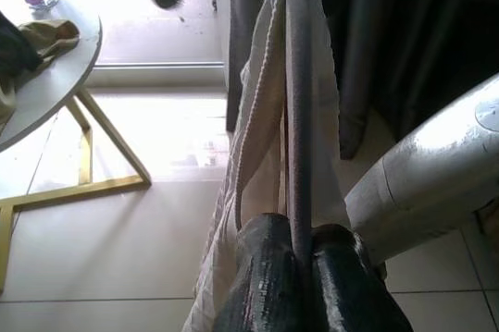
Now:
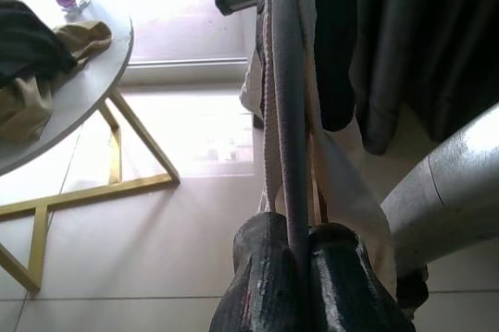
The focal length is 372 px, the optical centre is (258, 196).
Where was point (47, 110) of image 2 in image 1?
[10, 107]
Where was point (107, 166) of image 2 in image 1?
[77, 167]
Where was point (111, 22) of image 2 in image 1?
[79, 21]
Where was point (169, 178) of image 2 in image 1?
[141, 179]
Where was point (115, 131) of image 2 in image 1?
[86, 132]
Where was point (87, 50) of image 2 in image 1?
[53, 48]
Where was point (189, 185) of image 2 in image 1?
[161, 187]
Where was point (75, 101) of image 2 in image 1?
[39, 98]
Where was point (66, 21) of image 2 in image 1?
[32, 19]
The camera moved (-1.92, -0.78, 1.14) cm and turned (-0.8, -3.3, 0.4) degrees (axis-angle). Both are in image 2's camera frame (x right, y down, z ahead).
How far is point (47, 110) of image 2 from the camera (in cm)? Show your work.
Same point in image 1: (10, 107)
Lens distortion: small
Without the rotation = (10, 107) rotated by (0.8, 3.3, -0.4) degrees = (38, 106)
Shift in x = 38 - 47 = -9 px, too small to triangulate
Depth ~ 53.9 cm
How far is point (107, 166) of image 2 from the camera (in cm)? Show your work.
Same point in image 1: (77, 167)
Lens distortion: small
Without the rotation = (77, 167) rotated by (0.8, 3.3, -0.4) degrees = (102, 164)
Shift in x = 102 - 107 = -5 px, too small to triangulate
Depth ~ 104.8 cm
